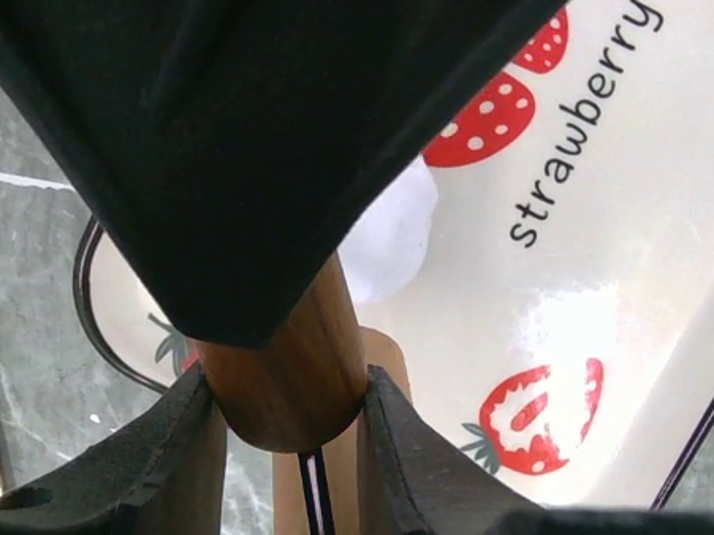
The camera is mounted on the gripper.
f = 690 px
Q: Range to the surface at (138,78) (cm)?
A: 6.1 centimeters.
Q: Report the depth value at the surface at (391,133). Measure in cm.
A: 6.8 centimeters.
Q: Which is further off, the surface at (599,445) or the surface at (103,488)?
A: The surface at (599,445).
